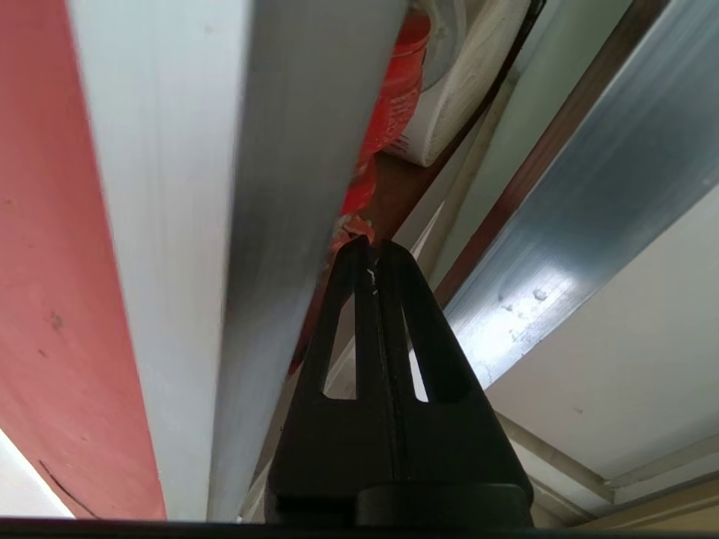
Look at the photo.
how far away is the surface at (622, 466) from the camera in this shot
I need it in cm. 108.8 cm
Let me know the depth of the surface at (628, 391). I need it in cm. 95.1 cm
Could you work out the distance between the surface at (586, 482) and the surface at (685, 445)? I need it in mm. 254 mm
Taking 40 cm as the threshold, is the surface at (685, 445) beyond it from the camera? Yep
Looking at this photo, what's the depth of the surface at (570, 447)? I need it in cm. 113.3 cm
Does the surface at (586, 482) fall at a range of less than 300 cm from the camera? Yep
